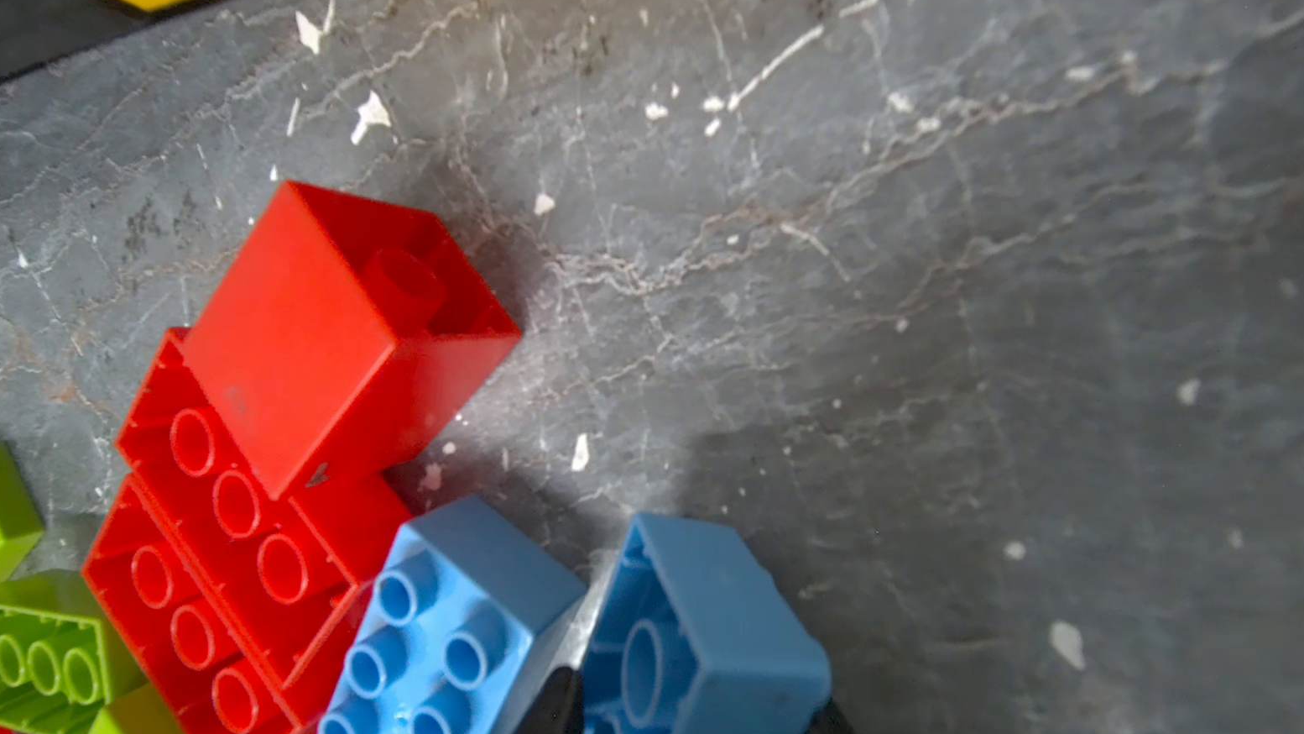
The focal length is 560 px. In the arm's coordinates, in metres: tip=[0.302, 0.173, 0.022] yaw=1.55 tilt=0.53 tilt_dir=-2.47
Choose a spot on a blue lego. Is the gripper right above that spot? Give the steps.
Blue lego: at (470, 605)
Going straight down, the gripper lands at: (700, 659)
Gap right in the picture ≈ -0.035 m
Gap up in the picture ≈ 0.012 m
Picture right, in the arm's axes = (cos(yaw), sin(yaw)) = (cos(1.55), sin(1.55)) = (0.021, 1.000)
Picture up, in the arm's axes = (-sin(yaw), cos(yaw)) = (-1.000, 0.021)
Move = gap right * picture right + gap up * picture up = -0.035 * (0.021, 1.000) + 0.012 * (-1.000, 0.021) = (-0.013, -0.035) m
Target = tip + move = (0.302, 0.173) + (-0.013, -0.035) = (0.289, 0.138) m
Length of the move = sqrt((-0.013)^2 + (-0.035)^2) = 0.037 m
Lined up (within 0.02 m)? 0.037 >= 0.02, so no
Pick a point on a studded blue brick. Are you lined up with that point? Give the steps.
Studded blue brick: at (705, 668)
Going straight down, the gripper lands at: (700, 659)
Gap right in the picture ≈ 0.012 m
Gap up in the picture ≈ 0.017 m
Picture right, in the arm's axes = (cos(yaw), sin(yaw)) = (cos(1.55), sin(1.55)) = (0.021, 1.000)
Picture up, in the arm's axes = (-sin(yaw), cos(yaw)) = (-1.000, 0.021)
Move = gap right * picture right + gap up * picture up = 0.012 * (0.021, 1.000) + 0.017 * (-1.000, 0.021) = (-0.017, 0.012) m
Target = tip + move = (0.302, 0.173) + (-0.017, 0.012) = (0.285, 0.185) m
Length of the move = sqrt((-0.017)^2 + 0.012^2) = 0.021 m
Lined up (within 0.02 m)? 0.021 >= 0.02, so no
